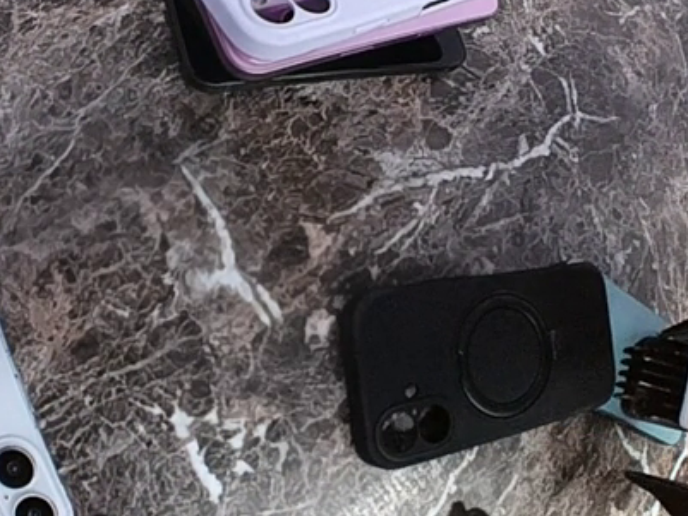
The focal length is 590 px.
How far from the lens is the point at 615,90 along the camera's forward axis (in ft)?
1.185

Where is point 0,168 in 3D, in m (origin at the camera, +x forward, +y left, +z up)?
(0.187, 0.124, 0.032)

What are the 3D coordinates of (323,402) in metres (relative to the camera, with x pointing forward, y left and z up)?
(0.232, 0.008, -0.058)

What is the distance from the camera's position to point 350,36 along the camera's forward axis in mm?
210

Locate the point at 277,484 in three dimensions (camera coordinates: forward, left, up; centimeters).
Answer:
(21.7, 2.4, -8.8)

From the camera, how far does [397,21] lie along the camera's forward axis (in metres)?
0.224

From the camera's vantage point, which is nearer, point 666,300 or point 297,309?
point 297,309

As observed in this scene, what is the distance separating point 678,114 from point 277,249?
0.350 m

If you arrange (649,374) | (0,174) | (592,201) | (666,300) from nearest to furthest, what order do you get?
(0,174) → (649,374) → (592,201) → (666,300)

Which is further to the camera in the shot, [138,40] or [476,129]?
[476,129]

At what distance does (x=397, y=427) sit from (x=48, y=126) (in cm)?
18.3

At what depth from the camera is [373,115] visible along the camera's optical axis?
265 mm

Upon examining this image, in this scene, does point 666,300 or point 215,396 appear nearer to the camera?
point 215,396

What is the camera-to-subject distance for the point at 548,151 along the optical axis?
12.42 inches

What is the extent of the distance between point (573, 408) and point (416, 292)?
10.8 cm

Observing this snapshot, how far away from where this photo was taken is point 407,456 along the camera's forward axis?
0.776 feet

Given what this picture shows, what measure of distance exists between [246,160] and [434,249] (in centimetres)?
9.5

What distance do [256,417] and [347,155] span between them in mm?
117

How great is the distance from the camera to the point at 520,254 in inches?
11.51

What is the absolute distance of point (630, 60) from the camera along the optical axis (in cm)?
38.0

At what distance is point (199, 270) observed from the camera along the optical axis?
0.713 feet

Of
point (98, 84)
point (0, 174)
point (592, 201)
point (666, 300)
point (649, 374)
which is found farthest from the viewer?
point (666, 300)

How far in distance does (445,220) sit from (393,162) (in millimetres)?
37
